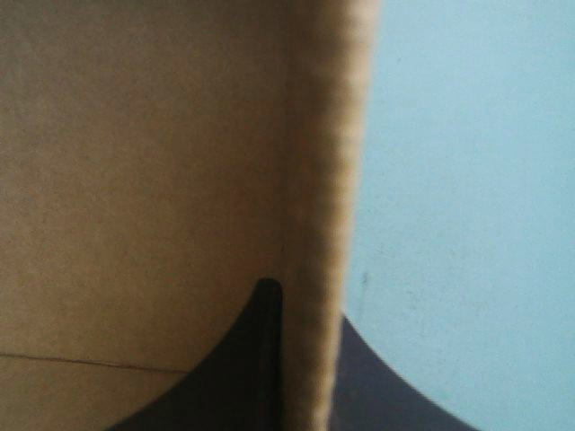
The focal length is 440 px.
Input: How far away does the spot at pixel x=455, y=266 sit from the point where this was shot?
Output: approximately 38.7 centimeters
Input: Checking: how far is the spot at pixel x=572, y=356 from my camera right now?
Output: approximately 37.8 centimeters
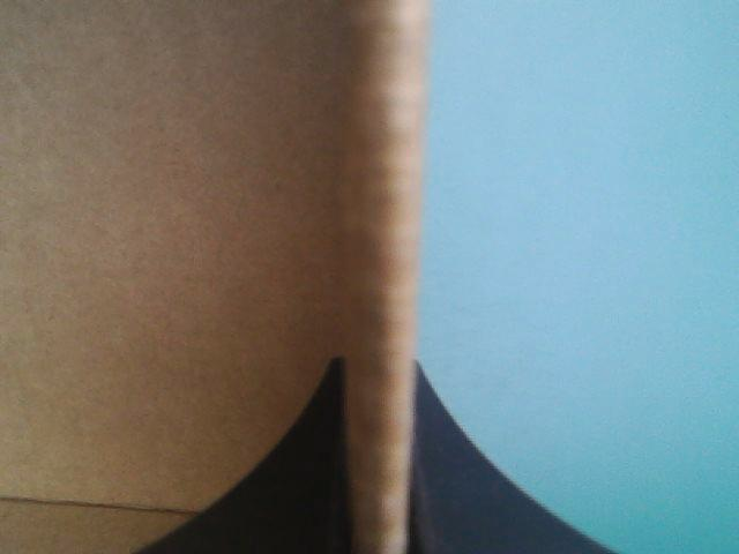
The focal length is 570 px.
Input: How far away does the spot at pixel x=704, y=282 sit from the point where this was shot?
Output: approximately 33.7 centimeters
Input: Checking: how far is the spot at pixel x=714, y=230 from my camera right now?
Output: approximately 33.9 centimeters
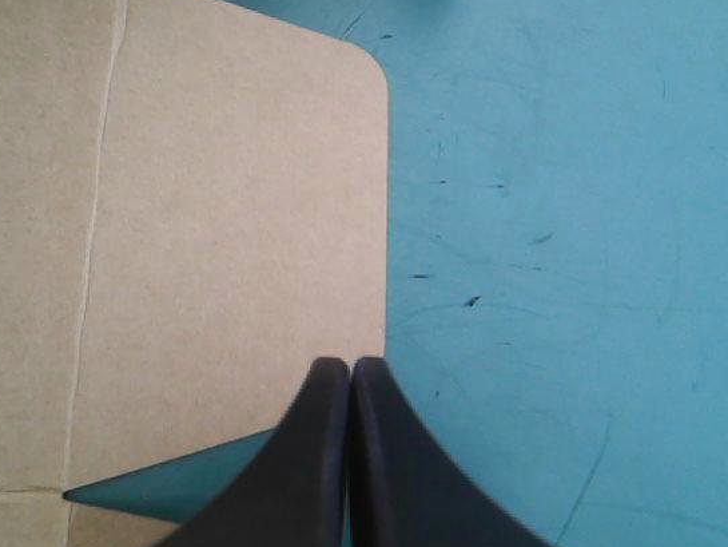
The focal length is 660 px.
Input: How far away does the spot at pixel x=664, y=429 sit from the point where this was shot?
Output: approximately 21.9 centimeters
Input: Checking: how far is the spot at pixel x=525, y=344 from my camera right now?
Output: approximately 22.0 centimeters
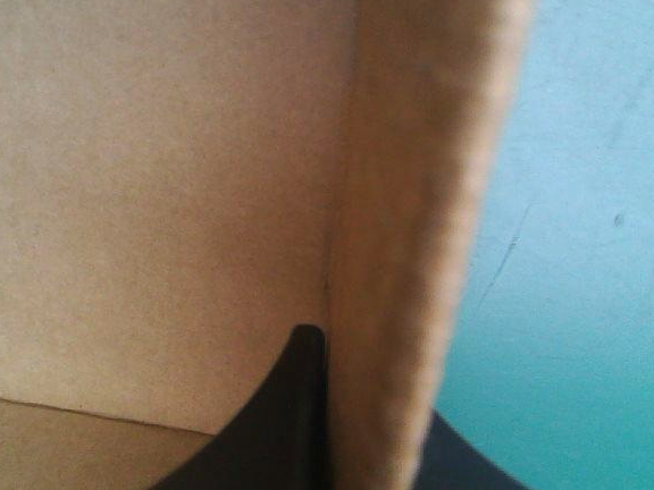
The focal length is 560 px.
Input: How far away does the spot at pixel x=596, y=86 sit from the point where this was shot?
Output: approximately 18.4 centimeters
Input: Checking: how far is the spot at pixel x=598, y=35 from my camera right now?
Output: approximately 18.0 centimeters
